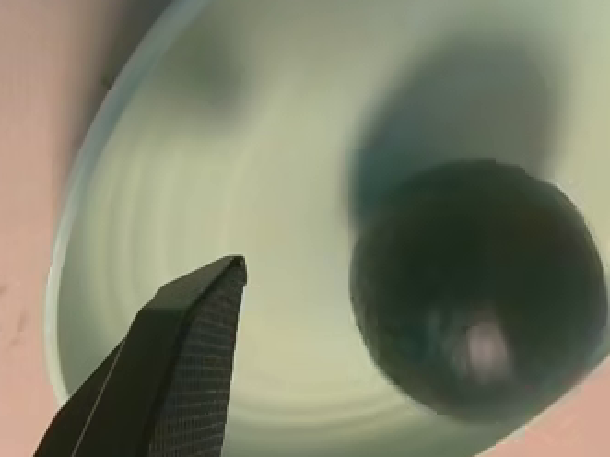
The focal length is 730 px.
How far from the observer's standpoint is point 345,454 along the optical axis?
22.9 cm

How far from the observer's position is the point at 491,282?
14.8 cm

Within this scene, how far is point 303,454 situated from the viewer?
0.22m

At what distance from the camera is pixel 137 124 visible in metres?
0.14

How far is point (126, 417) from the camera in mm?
87
